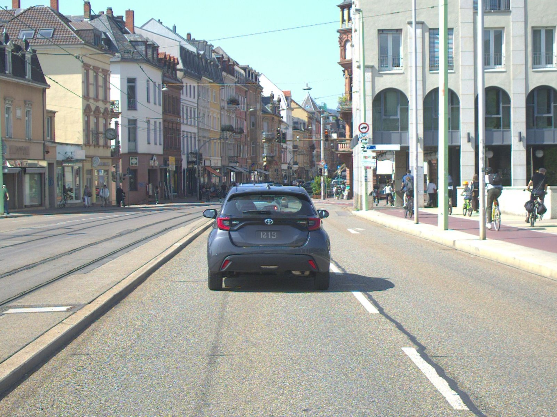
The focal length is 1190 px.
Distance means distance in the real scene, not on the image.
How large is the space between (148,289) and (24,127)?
58.6 m

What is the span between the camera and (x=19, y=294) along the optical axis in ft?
51.3

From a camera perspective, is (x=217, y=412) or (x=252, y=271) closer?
(x=217, y=412)

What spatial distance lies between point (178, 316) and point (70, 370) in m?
4.07

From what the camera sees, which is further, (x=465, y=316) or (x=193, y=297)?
(x=193, y=297)

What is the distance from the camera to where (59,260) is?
23019 millimetres

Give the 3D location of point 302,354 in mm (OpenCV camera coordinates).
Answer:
(213, 1292, 10606)

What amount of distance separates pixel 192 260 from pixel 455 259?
17.6 ft

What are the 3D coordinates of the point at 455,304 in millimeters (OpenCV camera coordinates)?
(2236, 1208, 15063)

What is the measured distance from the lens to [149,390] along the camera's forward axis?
889 centimetres

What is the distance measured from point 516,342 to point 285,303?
4.21 meters

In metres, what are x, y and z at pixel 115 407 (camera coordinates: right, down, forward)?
(-1.10, 1.34, 8.09)

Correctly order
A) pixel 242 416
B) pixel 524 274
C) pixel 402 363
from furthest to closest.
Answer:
pixel 524 274 → pixel 402 363 → pixel 242 416

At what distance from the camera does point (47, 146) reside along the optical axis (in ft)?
256

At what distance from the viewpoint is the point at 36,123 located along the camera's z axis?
249 feet

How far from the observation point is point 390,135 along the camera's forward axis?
67258mm

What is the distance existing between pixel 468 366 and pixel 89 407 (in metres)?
3.52

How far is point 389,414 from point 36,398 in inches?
97.6

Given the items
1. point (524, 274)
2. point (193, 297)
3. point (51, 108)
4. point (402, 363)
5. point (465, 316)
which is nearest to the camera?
point (402, 363)

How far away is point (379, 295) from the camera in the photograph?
1609 cm

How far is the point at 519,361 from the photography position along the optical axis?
10.2 meters

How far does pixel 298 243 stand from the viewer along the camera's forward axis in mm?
16385

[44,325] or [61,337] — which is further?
[44,325]
